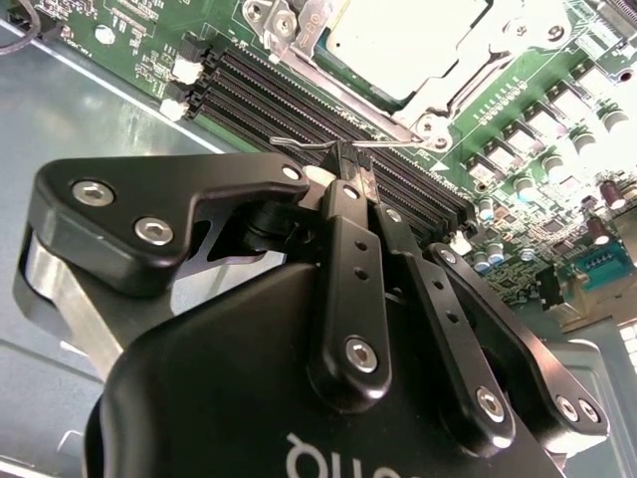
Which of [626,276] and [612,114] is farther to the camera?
[626,276]

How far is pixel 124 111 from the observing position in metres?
0.179

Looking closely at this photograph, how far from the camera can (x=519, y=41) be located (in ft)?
0.454

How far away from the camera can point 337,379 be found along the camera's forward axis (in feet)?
0.211

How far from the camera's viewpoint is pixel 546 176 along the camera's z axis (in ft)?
0.588

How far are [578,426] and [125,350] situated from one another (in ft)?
0.310

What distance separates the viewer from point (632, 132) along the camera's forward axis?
158 millimetres

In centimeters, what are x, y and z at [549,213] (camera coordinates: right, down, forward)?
(11.5, -1.2, 19.4)

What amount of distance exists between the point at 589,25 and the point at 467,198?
84 mm

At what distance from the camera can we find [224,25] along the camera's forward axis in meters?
0.159

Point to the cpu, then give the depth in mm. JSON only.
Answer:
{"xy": [402, 40], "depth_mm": 143}

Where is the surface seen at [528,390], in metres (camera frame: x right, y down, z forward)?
(0.051, 0.037, 0.094)

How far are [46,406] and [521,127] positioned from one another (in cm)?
19.1

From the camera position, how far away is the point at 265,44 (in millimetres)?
156

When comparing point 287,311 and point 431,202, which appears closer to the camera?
point 287,311

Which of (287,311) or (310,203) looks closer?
(287,311)

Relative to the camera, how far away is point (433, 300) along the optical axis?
9.5cm

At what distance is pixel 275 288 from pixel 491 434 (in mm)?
48
